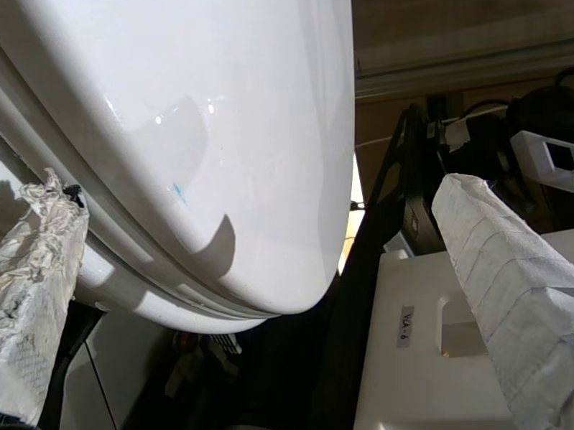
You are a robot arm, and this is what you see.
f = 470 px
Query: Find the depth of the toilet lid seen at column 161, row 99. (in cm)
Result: 13.0 centimeters.
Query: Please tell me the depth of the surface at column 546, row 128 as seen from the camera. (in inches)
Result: 22.6 inches.
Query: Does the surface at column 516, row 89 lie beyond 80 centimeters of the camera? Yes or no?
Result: Yes.
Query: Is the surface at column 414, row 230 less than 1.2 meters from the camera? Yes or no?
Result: Yes.
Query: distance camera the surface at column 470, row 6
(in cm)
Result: 155.4 centimeters.
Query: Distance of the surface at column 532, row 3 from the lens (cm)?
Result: 149.2 centimeters.
